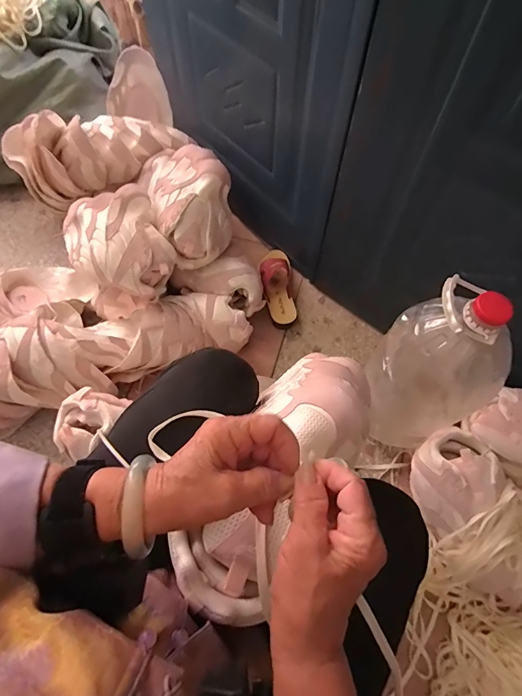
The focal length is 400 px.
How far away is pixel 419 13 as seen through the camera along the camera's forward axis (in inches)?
18.67

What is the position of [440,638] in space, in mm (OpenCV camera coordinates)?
(328, 531, 723)

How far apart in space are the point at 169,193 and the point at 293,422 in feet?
2.124

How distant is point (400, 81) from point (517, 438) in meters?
0.590

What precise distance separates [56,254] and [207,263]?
0.487 metres

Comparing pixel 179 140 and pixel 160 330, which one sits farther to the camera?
pixel 179 140

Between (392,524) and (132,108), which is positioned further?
(132,108)

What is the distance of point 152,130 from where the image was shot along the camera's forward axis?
944 millimetres

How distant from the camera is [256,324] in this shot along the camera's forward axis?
3.239ft

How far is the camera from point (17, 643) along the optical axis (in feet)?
0.679

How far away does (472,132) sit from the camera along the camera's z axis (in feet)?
1.734

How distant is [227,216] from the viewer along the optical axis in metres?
0.899

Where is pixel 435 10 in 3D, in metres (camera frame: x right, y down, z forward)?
(0.204, -0.395, 0.463)

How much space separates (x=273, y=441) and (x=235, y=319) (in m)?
0.589

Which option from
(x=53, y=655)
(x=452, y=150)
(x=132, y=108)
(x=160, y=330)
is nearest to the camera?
(x=53, y=655)

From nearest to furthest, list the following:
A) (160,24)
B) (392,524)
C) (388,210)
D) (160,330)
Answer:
(392,524) < (388,210) < (160,330) < (160,24)

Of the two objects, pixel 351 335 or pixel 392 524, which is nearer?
pixel 392 524

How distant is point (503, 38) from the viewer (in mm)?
442

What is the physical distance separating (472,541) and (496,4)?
0.730 metres

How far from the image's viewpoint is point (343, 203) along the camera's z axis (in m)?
0.783

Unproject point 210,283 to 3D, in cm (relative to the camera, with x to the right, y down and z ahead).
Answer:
(-11.7, -15.0, 91.6)

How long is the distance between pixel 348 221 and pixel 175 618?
28.64 inches

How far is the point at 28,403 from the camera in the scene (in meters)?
0.774
